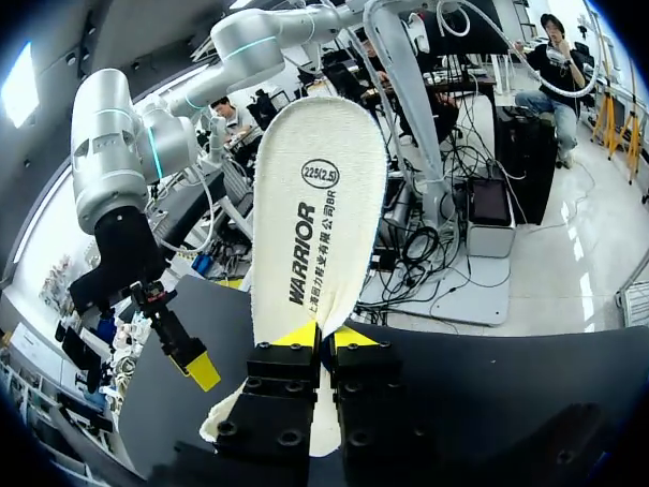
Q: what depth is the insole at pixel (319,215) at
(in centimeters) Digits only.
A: 10.5
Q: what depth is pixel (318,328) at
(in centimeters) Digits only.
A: 11.5
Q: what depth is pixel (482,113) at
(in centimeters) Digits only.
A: 189.3
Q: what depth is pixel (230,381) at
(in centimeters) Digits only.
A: 31.6
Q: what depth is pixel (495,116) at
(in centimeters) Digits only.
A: 82.0
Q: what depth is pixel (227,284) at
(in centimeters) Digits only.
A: 167.2
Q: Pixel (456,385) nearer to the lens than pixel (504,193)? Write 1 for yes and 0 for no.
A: 1
